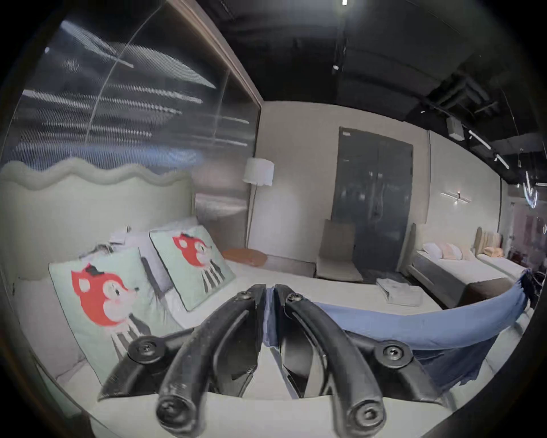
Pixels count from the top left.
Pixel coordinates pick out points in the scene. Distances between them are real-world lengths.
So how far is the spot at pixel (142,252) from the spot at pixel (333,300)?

approx. 1.05m

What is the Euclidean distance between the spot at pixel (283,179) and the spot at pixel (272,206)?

approx. 0.46m

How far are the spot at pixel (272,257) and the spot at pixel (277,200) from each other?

approx. 0.96m

